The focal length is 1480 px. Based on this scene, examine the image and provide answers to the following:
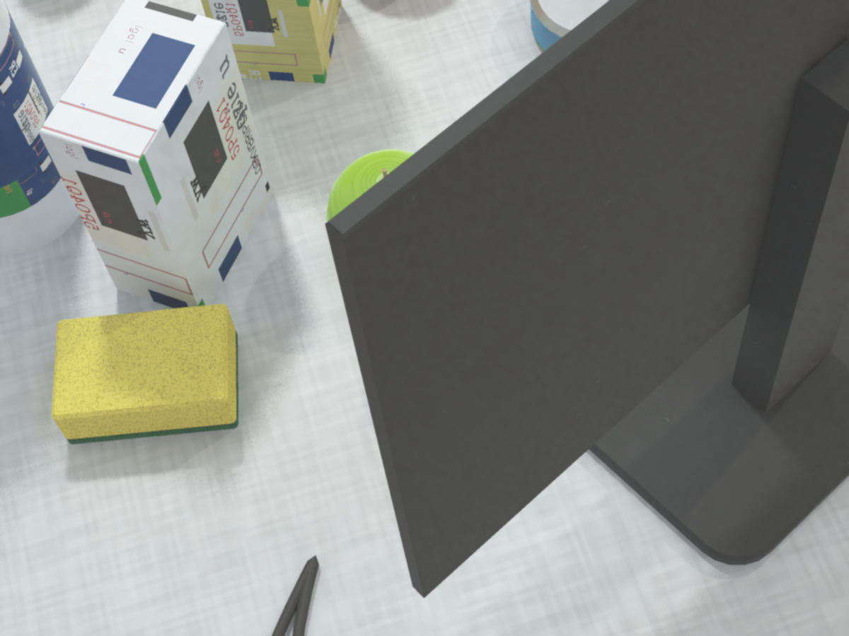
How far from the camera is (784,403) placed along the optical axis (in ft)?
2.69

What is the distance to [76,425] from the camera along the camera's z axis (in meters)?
0.83

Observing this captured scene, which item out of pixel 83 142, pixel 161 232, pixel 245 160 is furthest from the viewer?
pixel 245 160

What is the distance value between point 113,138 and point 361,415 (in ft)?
0.70

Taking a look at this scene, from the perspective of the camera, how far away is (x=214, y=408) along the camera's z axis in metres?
0.82

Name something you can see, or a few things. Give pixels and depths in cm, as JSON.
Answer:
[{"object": "sponge", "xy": [146, 374], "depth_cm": 83.0}, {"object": "monitor", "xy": [619, 282], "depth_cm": 60.3}]

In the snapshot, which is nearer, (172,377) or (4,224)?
(172,377)

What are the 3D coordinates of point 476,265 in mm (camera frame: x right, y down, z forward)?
(17, -18, 497)

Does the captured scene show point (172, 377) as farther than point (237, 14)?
No

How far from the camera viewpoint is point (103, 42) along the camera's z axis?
0.79m

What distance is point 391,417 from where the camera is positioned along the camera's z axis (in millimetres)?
529

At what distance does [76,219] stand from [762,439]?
44.1cm

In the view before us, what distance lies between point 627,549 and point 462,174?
15.67 inches

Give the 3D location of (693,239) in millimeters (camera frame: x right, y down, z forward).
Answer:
(115, -34, 633)

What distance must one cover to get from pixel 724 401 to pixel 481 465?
0.24m

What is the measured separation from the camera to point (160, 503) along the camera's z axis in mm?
829

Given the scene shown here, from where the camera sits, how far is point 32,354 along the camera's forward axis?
0.88 metres

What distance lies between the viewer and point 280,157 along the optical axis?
94.3 centimetres
